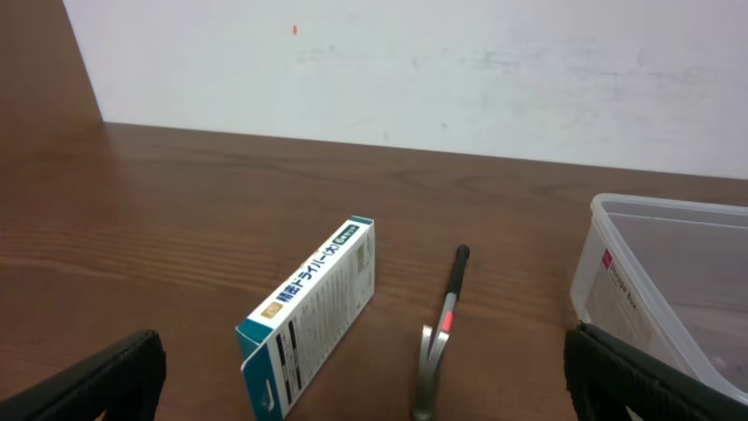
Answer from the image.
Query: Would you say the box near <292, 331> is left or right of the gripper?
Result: left
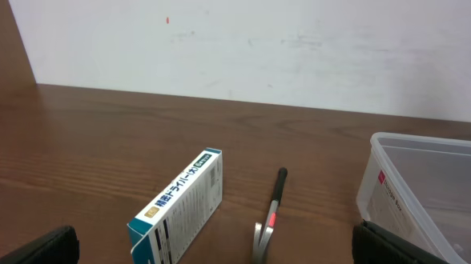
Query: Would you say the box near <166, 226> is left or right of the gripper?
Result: left
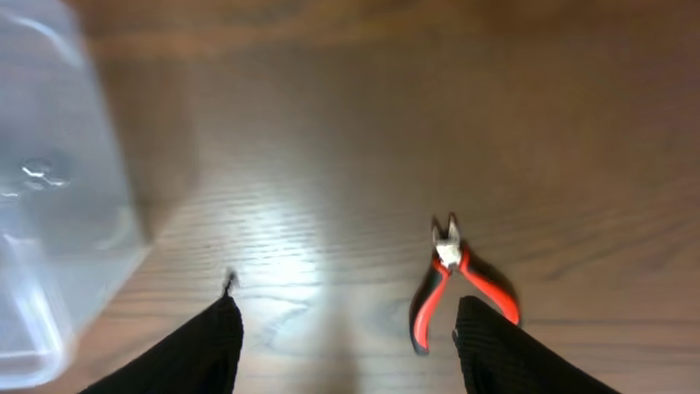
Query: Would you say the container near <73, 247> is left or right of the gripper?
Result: left
